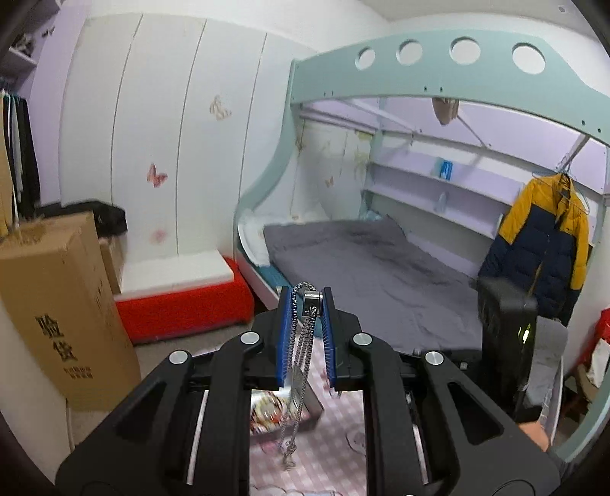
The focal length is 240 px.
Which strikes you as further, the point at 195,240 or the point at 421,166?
the point at 421,166

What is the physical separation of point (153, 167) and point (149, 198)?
0.574ft

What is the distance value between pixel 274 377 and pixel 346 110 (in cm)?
181.0

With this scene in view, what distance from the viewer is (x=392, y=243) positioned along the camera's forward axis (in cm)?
157.6

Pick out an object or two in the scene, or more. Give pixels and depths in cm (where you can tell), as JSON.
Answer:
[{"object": "worktop", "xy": [328, 454]}, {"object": "grey metal box", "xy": [311, 414], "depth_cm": 24.8}, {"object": "silver chain necklace", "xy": [301, 343]}]

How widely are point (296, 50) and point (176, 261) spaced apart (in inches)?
60.61

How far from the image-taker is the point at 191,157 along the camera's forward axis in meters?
1.145

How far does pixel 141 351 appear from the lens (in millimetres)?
948

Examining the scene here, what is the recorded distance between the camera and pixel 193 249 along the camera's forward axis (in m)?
1.353

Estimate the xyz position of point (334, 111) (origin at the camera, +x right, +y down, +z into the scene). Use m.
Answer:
(0.195, -0.880, 1.509)

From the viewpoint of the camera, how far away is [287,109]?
133.6 cm

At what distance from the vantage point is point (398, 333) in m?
0.796

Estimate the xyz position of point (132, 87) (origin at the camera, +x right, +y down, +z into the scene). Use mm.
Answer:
(-903, -761, 777)

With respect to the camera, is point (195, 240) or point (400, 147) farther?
point (400, 147)

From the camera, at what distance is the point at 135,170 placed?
38.54 inches

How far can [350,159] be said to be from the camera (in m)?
1.804

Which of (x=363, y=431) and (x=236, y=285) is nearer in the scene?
(x=363, y=431)

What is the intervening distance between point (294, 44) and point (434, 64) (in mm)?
1040
